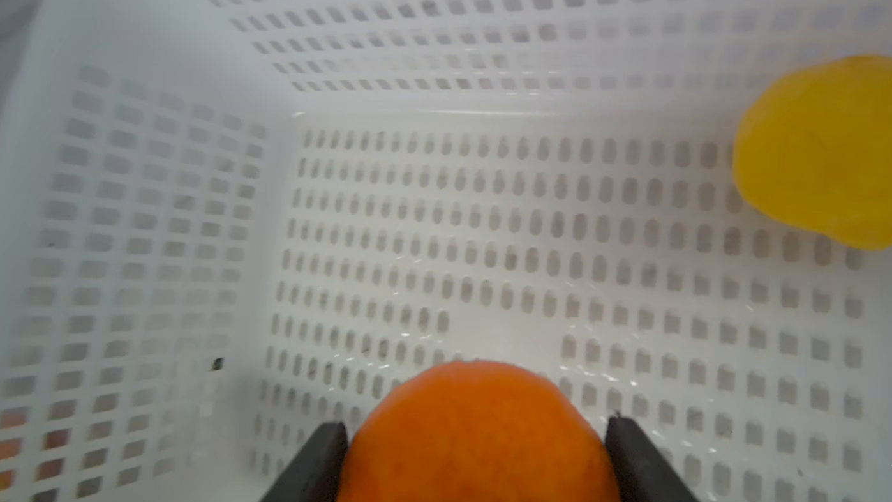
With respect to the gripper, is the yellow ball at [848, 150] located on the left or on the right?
Right.
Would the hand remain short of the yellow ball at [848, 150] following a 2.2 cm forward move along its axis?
Yes.
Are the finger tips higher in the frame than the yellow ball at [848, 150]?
No.
